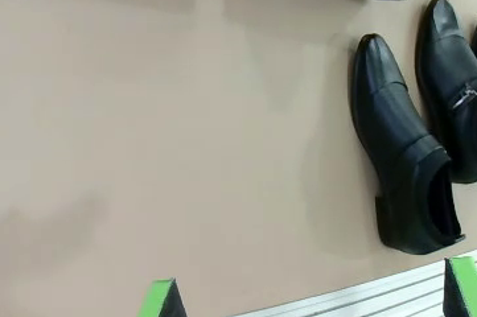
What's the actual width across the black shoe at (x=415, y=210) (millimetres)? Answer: Around 80 mm.
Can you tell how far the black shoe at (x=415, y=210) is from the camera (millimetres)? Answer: Around 529 mm.
